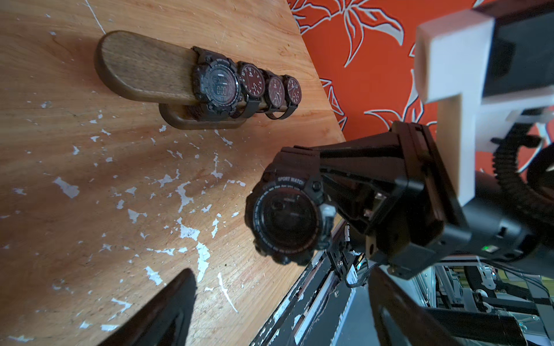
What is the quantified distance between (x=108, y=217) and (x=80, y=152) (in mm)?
62

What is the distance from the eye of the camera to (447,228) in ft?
0.366

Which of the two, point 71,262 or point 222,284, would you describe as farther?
point 222,284

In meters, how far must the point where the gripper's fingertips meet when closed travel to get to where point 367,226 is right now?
0.100

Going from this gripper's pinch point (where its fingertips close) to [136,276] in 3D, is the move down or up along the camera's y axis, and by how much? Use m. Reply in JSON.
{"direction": "down", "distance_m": 0.045}

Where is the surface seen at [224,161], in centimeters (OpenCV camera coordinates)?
(-8.2, -0.9, 28.7)

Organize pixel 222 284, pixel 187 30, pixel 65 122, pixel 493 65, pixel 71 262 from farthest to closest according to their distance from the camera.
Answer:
pixel 187 30 > pixel 222 284 > pixel 65 122 > pixel 71 262 > pixel 493 65

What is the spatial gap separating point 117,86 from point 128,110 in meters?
0.081

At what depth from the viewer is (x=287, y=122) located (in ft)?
1.422

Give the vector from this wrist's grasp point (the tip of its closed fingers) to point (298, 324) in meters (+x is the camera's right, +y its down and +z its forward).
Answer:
(0.028, 0.173, 0.199)

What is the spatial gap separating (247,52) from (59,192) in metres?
0.366

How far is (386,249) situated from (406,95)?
0.592 metres

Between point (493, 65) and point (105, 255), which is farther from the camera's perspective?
point (105, 255)

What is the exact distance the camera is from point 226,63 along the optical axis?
204 mm

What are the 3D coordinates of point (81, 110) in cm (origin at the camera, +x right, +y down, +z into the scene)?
(-19.4, -5.2, 18.9)

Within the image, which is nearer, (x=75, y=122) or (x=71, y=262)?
(x=71, y=262)

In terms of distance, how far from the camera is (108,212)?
18.1 cm

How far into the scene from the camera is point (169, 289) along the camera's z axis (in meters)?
0.078

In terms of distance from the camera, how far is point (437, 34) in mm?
91

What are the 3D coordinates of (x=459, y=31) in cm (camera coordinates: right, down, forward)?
(8.2, -5.8, 8.8)

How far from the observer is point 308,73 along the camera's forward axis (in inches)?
23.54

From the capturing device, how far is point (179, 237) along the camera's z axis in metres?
0.215

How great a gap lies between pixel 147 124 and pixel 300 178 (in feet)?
0.688

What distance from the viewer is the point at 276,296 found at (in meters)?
0.279

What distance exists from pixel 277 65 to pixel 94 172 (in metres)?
0.418

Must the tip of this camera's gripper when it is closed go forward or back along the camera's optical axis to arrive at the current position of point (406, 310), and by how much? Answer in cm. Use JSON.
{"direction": "back", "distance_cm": 2.7}

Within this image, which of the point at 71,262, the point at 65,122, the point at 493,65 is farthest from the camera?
the point at 65,122
